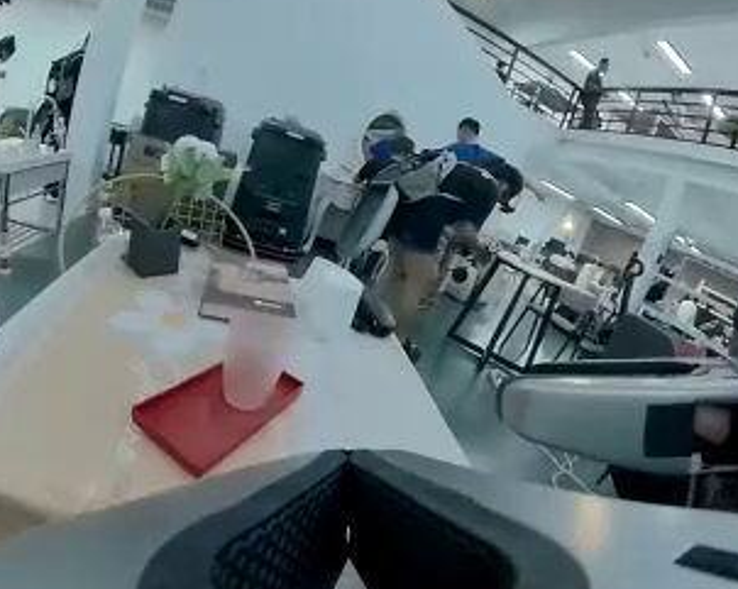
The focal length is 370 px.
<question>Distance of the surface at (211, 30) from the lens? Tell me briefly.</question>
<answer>253 centimeters, roughly.</answer>
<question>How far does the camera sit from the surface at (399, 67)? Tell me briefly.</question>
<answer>It's 329 centimeters away.</answer>
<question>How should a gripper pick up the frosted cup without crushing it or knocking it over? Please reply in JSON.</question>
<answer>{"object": "frosted cup", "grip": "close gently around the sides", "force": "light", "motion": "lift straight up and keep it upright", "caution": "it may be thin and could hold liquid"}</answer>
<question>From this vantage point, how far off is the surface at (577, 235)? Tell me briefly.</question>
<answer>519 centimeters, roughly.</answer>
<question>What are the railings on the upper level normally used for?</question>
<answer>They keep people from falling off the edge of the upper floor.</answer>
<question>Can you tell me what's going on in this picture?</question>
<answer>A gripper's dark jaws point toward a white table with a red tray, a frosted cup and a vase of white flowers, while people move about in a large workshop-like room behind it.</answer>
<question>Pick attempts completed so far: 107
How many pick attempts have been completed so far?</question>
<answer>107 pick attempts</answer>
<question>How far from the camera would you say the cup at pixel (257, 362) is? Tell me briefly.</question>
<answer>The camera is 39 centimeters from the cup at pixel (257, 362).</answer>
